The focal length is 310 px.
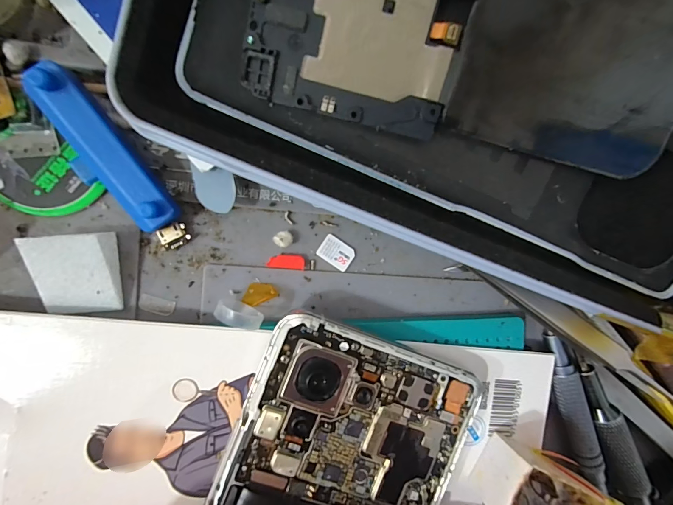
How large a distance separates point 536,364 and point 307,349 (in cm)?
8.8

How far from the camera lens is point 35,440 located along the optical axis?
0.307 feet

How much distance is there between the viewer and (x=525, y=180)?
0.091 meters

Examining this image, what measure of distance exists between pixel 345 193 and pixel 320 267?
1.48 inches

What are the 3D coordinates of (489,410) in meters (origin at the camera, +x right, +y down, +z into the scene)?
(0.056, 0.058, 0.115)

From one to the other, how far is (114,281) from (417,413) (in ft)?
0.349

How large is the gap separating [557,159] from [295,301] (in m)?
0.092

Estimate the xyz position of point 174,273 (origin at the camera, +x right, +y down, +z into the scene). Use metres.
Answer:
(-0.054, 0.007, 0.104)

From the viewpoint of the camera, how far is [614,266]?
9.6 centimetres

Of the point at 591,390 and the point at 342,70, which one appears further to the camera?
the point at 591,390

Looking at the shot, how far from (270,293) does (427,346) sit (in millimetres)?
58

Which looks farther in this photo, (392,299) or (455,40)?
(392,299)

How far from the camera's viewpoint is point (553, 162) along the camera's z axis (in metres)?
0.090

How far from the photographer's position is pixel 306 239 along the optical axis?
0.111 metres

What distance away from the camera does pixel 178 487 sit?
0.100m

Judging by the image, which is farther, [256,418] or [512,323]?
[512,323]

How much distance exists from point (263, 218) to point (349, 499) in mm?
98

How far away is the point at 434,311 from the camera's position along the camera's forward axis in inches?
4.64

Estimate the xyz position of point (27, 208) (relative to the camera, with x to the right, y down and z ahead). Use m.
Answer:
(-0.093, -0.013, 0.094)

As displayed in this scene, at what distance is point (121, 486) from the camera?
0.317 feet

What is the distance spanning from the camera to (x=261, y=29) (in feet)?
0.260
